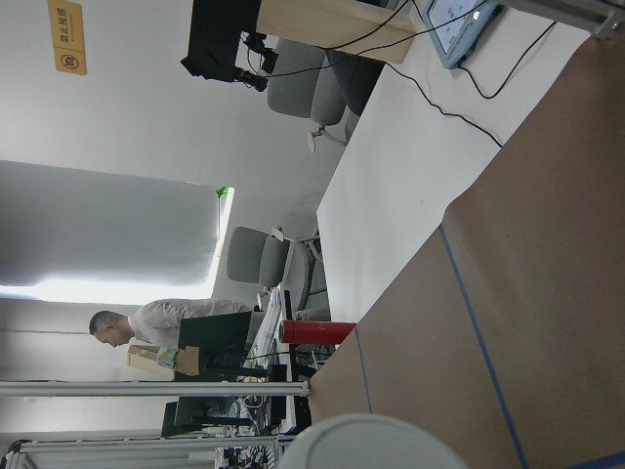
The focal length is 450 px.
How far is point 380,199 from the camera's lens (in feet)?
4.10

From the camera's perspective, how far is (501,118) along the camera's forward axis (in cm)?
80.8

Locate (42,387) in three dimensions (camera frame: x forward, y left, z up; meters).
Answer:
(1.147, 0.691, -0.394)

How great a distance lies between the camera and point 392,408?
87.6 cm

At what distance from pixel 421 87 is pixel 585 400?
0.81 m

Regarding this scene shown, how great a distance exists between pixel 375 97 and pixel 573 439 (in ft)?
3.49

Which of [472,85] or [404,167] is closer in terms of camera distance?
[472,85]

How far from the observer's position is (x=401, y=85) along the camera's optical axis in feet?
3.91

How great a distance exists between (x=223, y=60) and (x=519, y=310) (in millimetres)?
921

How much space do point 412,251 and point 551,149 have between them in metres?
0.52

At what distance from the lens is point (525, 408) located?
0.56 m

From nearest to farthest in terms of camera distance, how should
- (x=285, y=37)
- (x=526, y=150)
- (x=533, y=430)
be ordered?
(x=533, y=430)
(x=526, y=150)
(x=285, y=37)

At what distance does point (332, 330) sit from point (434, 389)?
1.758 feet

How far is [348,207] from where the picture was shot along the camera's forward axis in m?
1.48

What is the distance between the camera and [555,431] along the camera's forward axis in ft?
1.69

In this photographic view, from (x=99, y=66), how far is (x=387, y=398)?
2.40 meters

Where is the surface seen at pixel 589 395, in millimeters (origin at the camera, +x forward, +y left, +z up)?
(479, -293, -173)

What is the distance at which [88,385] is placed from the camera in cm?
119.5

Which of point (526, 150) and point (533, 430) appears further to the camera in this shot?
point (526, 150)

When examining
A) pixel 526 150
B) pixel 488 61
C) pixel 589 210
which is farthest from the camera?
pixel 488 61

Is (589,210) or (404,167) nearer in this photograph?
(589,210)

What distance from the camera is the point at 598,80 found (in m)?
0.50

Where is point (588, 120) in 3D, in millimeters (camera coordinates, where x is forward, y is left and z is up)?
(510, -311, 127)
